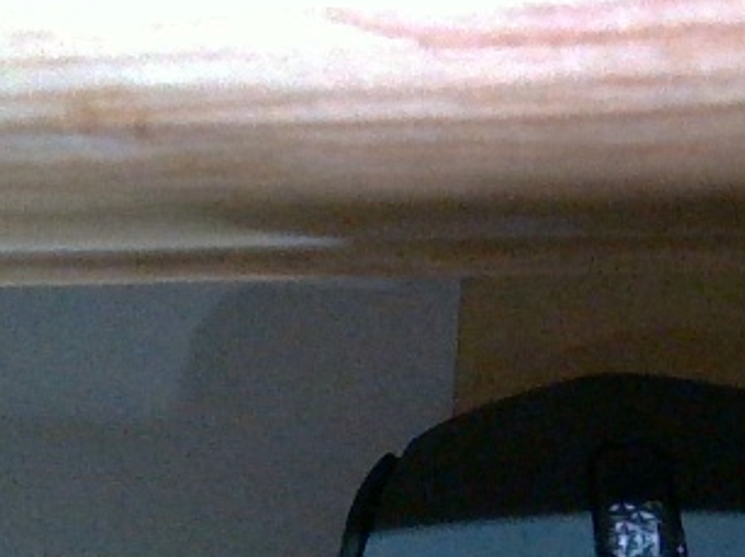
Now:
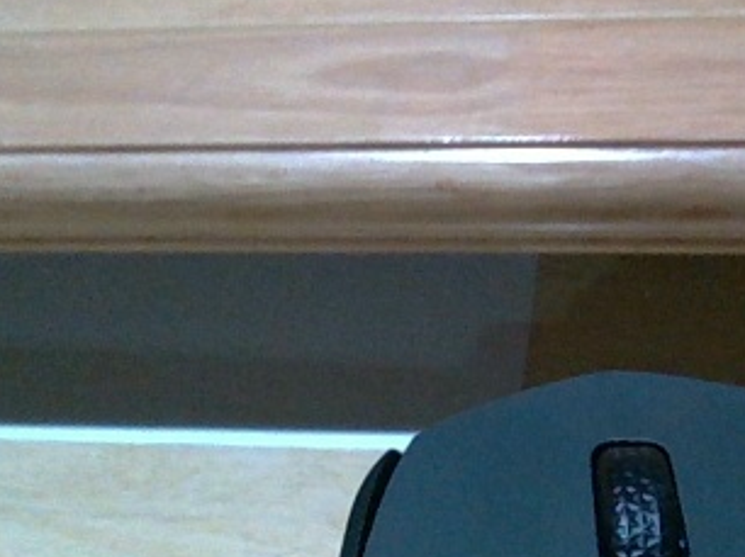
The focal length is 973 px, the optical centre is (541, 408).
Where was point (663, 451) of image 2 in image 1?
moved
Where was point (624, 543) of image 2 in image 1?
moved
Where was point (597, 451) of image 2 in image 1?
moved
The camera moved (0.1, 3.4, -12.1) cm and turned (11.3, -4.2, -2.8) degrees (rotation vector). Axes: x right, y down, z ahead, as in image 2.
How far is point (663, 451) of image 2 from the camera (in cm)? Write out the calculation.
Same point in image 1: it moved, so can't triangulate
Depth by eye ≈ 9.7 cm
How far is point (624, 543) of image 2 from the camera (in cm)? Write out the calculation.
Same point in image 1: it moved, so can't triangulate
Depth by eye ≈ 8.8 cm
